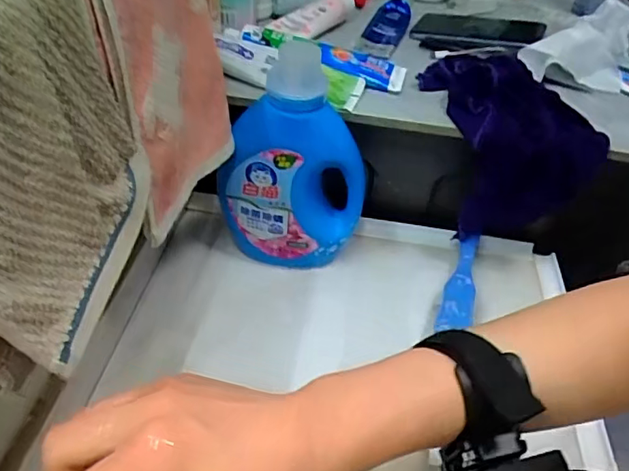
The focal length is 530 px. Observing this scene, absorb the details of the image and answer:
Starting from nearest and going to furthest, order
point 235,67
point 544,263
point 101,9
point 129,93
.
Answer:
point 101,9, point 129,93, point 235,67, point 544,263

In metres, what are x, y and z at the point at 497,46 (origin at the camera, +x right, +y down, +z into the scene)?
(0.223, -0.230, 0.649)

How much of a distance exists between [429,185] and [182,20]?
36.0 centimetres

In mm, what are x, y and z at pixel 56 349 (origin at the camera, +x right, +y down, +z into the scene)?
(-123, 54, 253)

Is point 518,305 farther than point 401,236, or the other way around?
point 401,236

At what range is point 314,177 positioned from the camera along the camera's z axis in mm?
542

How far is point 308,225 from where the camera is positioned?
573 mm

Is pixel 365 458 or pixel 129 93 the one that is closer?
pixel 365 458

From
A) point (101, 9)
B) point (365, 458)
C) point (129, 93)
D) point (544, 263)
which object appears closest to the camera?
point (365, 458)

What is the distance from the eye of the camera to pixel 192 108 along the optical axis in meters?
0.443

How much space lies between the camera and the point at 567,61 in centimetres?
63.6

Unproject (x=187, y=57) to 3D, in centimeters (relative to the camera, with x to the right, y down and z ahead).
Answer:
(-10.0, -14.0, 41.8)

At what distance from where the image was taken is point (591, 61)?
0.651 m

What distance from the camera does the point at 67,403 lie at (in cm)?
50.8

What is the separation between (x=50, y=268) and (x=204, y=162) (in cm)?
22.7

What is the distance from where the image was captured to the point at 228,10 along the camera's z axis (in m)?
0.613

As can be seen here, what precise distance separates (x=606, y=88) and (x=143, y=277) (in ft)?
1.860

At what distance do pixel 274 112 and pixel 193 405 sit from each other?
1.050 feet

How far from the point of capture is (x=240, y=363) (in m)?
0.581

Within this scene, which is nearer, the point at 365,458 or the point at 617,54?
the point at 365,458

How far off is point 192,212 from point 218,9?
0.786 feet

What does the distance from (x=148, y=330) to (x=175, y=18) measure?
1.027ft

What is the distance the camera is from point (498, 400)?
0.810ft
